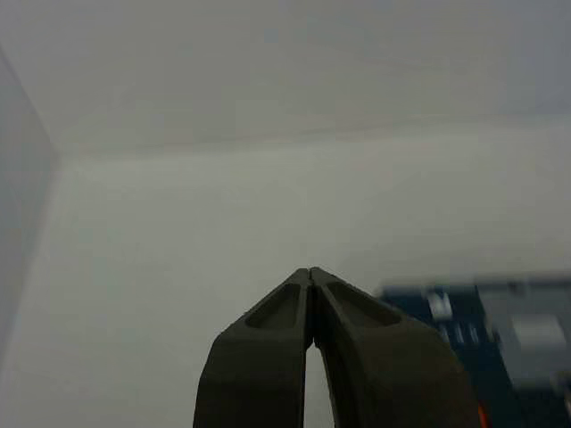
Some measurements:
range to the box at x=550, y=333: 37.2 centimetres
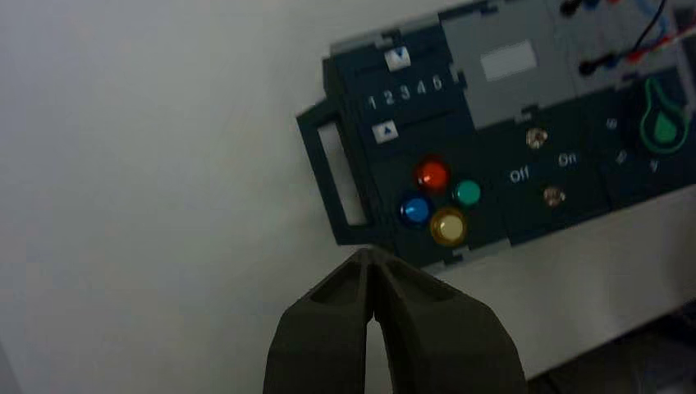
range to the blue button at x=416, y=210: 30.5 centimetres
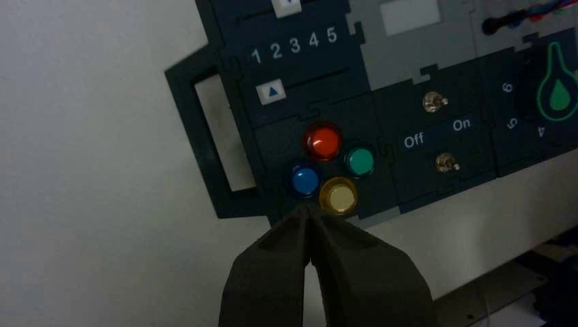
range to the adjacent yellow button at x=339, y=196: 23.8 centimetres
